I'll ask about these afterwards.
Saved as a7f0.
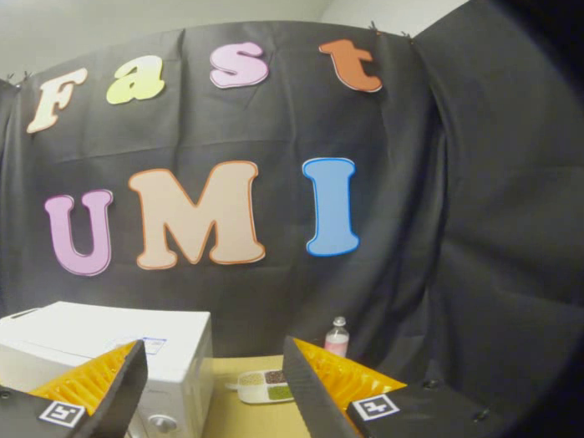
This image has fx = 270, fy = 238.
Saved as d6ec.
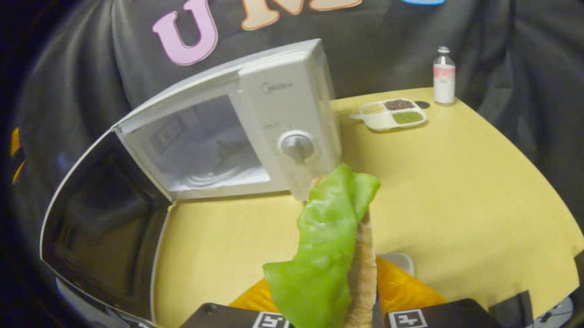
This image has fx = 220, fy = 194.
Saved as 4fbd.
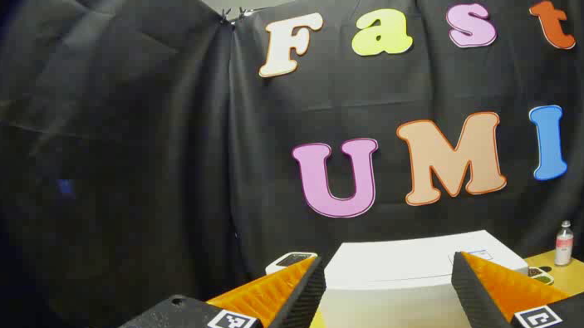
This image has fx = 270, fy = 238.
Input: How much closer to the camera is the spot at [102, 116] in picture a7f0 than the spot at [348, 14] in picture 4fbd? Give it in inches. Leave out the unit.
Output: 8
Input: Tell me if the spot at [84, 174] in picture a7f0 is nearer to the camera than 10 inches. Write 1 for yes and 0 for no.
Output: 0
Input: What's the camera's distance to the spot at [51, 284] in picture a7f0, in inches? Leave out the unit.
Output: 23
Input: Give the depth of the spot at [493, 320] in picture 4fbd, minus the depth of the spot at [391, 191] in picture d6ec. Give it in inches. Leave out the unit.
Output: -10
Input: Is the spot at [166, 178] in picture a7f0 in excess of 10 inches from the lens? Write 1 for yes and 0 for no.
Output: 1
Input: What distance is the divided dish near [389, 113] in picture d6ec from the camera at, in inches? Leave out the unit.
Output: 19
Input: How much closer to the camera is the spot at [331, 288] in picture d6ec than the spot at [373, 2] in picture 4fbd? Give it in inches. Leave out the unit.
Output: 30
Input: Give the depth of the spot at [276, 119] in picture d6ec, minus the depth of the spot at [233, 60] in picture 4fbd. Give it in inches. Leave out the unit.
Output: -30
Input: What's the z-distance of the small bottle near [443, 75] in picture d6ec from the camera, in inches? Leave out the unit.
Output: 16
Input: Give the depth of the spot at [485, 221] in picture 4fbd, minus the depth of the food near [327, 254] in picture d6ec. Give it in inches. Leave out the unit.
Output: 23
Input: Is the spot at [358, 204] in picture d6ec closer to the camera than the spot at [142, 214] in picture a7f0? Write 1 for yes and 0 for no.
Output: 1
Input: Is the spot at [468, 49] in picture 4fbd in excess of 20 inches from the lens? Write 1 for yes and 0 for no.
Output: 1
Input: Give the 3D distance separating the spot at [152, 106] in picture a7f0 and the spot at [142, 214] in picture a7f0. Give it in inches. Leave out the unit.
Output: 15
